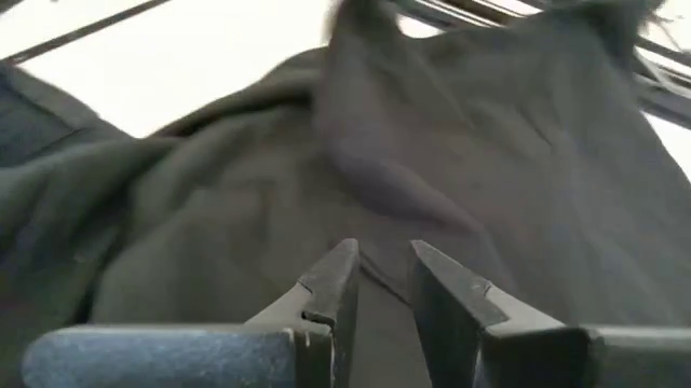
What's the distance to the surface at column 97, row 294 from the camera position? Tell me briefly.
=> The camera sees the surface at column 97, row 294 at a depth of 153 mm.
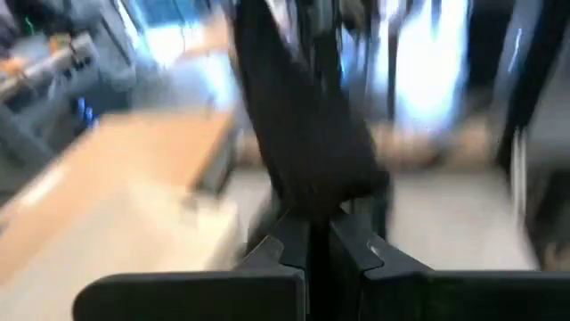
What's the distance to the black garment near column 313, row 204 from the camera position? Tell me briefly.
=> The camera sees the black garment near column 313, row 204 at a depth of 99 mm.
